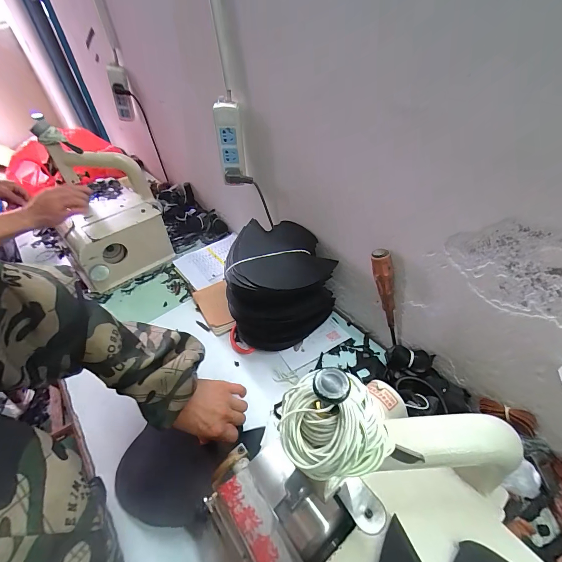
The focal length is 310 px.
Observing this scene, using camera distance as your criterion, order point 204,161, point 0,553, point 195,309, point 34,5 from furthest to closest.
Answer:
point 34,5 > point 204,161 > point 195,309 > point 0,553

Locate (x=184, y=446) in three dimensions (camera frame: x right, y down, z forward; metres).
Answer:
(-0.171, 0.293, 0.544)

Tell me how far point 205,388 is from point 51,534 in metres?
0.22

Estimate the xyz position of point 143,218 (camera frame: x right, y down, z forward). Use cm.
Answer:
(-34.3, -15.5, 76.5)

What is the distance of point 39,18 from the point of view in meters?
1.69

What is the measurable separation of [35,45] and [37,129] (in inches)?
69.53

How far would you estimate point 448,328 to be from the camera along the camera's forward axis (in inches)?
19.36

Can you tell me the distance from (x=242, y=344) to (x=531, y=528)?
503 mm

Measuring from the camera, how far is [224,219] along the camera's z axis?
95.3 cm

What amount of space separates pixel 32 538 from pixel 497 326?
53.4 centimetres

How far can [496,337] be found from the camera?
431 mm

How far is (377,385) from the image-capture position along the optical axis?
427 mm

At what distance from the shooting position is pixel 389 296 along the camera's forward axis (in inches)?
20.87

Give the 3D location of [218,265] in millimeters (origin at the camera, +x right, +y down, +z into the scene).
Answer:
(-171, -43, 838)

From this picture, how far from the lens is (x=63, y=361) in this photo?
339mm

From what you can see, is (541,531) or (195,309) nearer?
(541,531)

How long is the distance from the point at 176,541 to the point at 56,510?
0.24 meters

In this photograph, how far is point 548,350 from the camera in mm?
382

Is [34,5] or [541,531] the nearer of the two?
[541,531]

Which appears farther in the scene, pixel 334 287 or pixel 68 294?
pixel 334 287

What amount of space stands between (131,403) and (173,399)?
289mm

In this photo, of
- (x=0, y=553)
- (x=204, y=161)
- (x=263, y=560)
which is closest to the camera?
(x=0, y=553)

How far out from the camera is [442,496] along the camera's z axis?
1.075 feet
